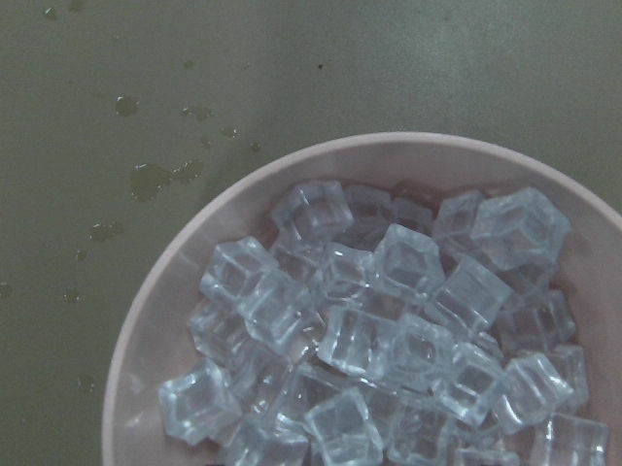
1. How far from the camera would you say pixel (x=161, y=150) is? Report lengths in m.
0.25 m.
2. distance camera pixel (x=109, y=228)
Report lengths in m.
0.25 m.
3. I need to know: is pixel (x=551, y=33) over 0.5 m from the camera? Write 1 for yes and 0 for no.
0
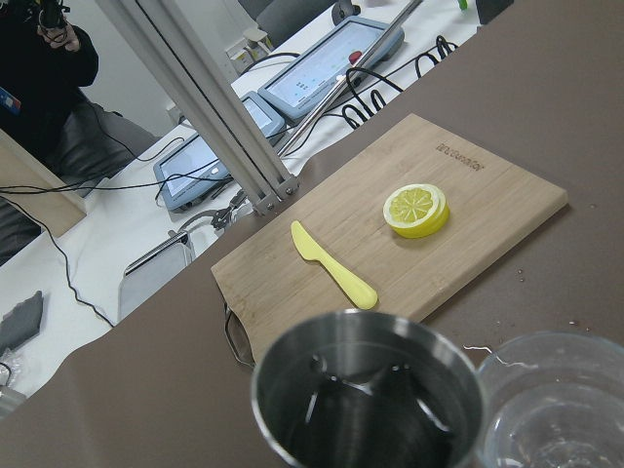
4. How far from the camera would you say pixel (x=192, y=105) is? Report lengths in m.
0.50 m.
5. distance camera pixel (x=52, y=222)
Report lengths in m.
1.09 m.
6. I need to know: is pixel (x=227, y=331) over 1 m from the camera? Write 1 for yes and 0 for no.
0
